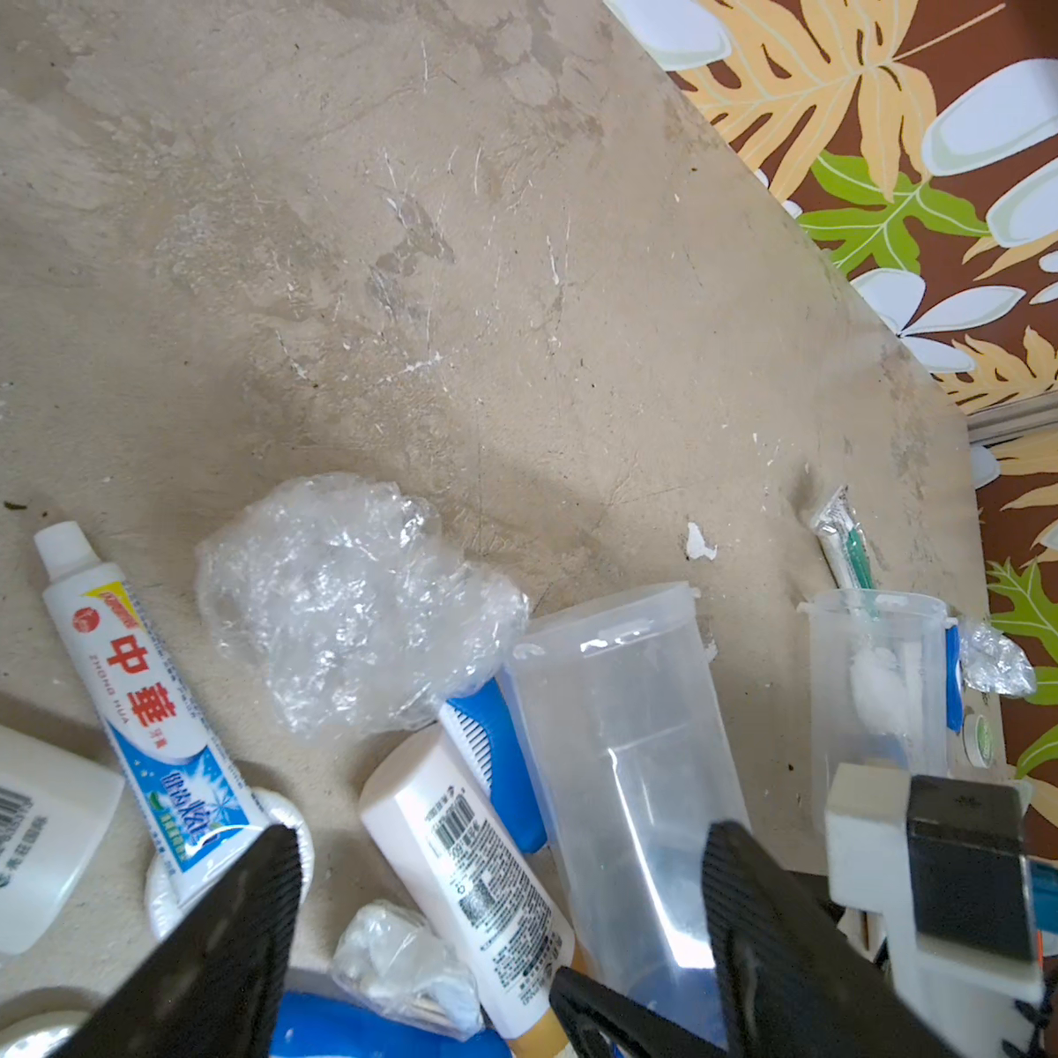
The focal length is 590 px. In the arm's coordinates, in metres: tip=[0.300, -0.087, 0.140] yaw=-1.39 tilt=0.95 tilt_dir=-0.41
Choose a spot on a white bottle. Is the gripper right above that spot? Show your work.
White bottle: at (424, 809)
Where the gripper would land: (267, 779)
Offset right in the image ≈ 0.044 m
Offset up in the image ≈ -0.010 m
Image right, in the arm's axes = (cos(yaw), sin(yaw)) = (cos(-1.39), sin(-1.39)) = (0.180, -0.984)
Image up, in the arm's axes = (-sin(yaw), cos(yaw)) = (0.984, 0.180)
Move = offset right × image right + offset up × image up = 0.044 × (0.180, -0.984) + (-0.010) × (0.984, 0.180) = (-0.002, -0.045) m
Target = tip + move = (0.300, -0.087) + (-0.002, -0.045) = (0.298, -0.132) m
Distance to move = √((-0.002)² + (-0.045)²) = 0.045 m
Lined up (within 0.02 m)? 0.045 ≥ 0.02, so no
